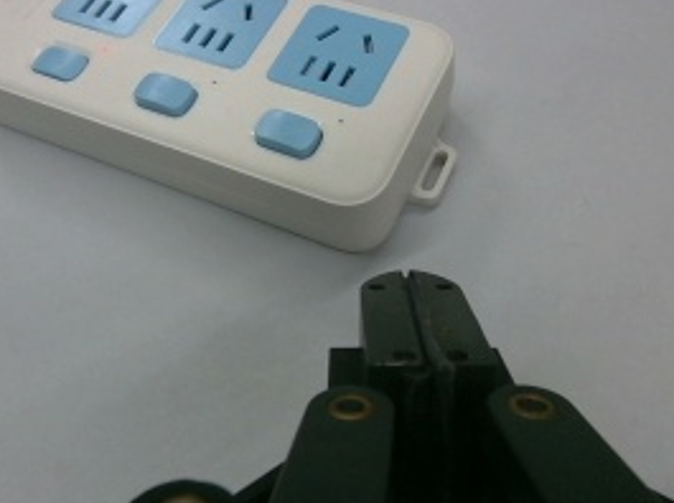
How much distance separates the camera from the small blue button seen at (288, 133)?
15.2 centimeters
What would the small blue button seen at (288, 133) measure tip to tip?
1.8 centimeters
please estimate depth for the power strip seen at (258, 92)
16.2 centimeters
